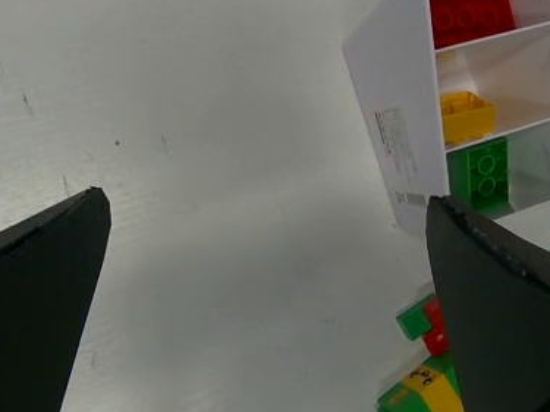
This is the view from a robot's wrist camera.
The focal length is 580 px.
Should an alarm that triggers when the red brick at (470,13) is right of the gripper in the camera view stay silent?
No.

To move the white tray at (392,101) farther from the frame's centre, would a right or left pan of the camera help?
Left.

